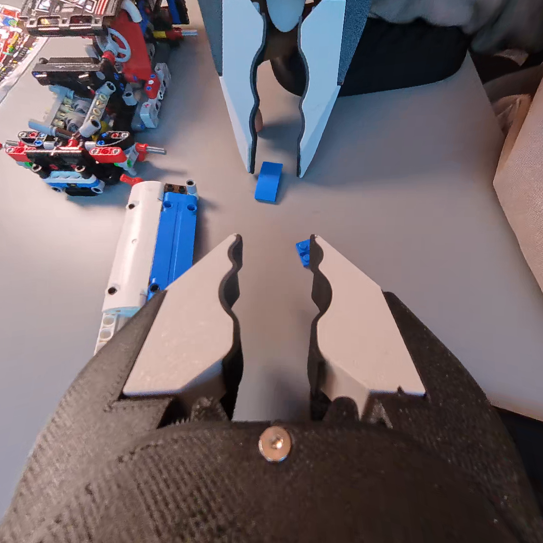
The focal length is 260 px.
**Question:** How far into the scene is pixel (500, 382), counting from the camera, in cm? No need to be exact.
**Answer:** I'd estimate 15 cm.

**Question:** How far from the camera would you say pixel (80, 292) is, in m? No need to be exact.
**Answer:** 0.18 m, roughly.

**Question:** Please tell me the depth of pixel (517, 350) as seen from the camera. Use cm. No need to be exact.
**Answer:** It's about 16 cm away.

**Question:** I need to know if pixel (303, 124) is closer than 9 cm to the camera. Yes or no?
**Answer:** No

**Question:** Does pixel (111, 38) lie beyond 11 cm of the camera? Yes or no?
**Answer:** Yes

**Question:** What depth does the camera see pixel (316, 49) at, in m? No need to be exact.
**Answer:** Somewhere near 0.16 m.

